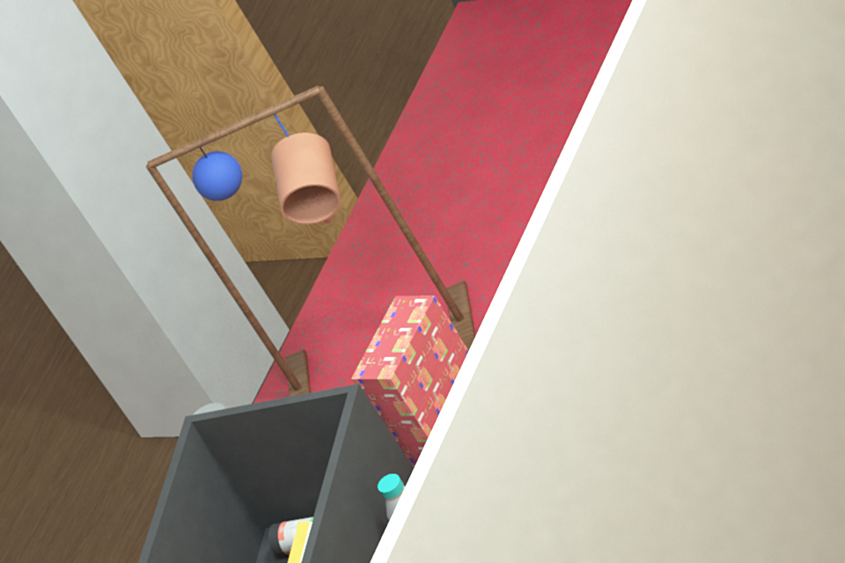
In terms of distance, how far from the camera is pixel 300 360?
15.495 ft

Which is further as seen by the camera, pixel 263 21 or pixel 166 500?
pixel 263 21

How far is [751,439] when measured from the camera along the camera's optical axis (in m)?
4.517

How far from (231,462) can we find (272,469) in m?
0.055

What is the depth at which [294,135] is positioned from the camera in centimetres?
440.8

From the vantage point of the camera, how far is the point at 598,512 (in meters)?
4.170

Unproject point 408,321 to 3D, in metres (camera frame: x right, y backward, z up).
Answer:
(-0.018, -4.362, -0.052)

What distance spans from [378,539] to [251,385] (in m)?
1.647

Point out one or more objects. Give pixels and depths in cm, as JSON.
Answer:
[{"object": "ball", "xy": [216, 176], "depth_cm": 440.7}]

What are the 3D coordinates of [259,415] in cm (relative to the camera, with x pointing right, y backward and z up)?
(-21.3, -434.5, -17.5)

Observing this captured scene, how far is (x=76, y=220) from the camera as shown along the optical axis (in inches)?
217.39

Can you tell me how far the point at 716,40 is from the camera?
14.698 ft

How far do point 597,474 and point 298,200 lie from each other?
58.1 centimetres

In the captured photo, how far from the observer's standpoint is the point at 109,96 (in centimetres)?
557.5

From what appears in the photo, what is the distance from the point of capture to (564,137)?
15.894ft

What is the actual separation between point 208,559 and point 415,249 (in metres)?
0.523

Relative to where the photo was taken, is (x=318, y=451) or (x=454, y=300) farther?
(x=454, y=300)

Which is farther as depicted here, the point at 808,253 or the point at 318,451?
the point at 808,253
